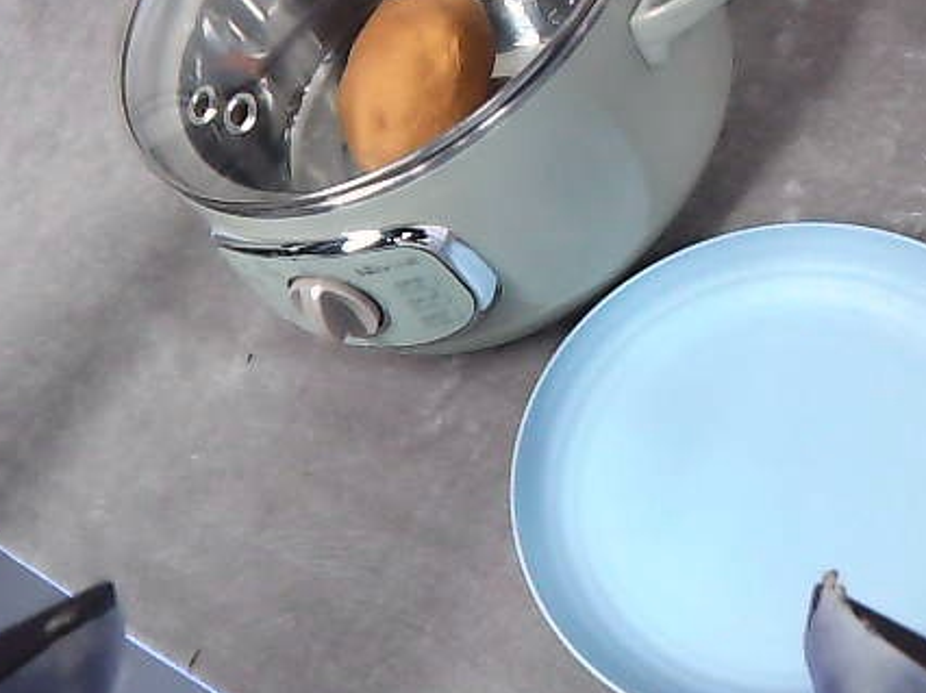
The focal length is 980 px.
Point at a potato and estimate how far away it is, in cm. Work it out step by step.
Location: (416, 77)
Endpoints: (338, 106), (490, 30)
Size in pixels = √((490 − 338)² + (106 − 30)²) = 170 px
True size ≈ 7.4 cm
Distance from the camera = focal length × true size ÷ size in pixels = 980 × 7.4 ÷ 170 = 42.7 cm
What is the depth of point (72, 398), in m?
0.58
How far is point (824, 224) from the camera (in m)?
0.38
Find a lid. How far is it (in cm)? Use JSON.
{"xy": [238, 48], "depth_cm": 46.4}
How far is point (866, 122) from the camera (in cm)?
42.2
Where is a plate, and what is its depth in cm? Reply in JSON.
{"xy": [803, 400], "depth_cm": 38.2}
